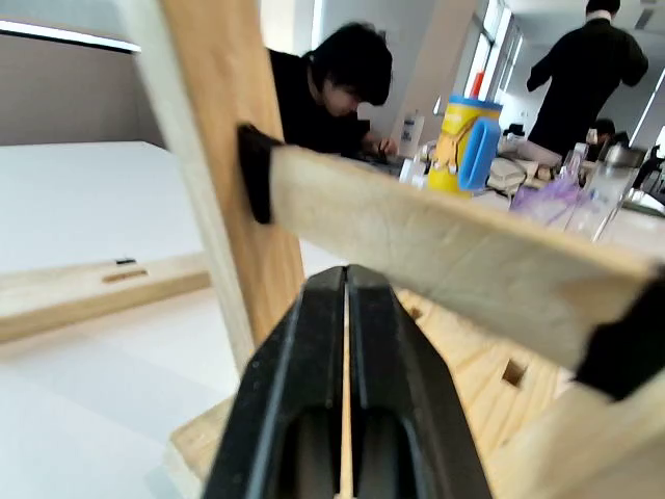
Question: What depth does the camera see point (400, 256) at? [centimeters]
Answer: Point (400, 256) sits about 9.3 cm away.

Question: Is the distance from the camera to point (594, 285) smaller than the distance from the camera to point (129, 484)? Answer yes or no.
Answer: yes

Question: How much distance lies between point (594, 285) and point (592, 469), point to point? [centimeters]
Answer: Roughly 5.3 cm in a straight line.

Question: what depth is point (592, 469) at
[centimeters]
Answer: I'd say 8.3 cm.

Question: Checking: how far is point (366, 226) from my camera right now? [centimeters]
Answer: About 9.6 cm.

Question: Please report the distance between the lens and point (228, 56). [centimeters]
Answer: Looks like 10.1 cm.

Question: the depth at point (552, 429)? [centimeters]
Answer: Roughly 10.3 cm.

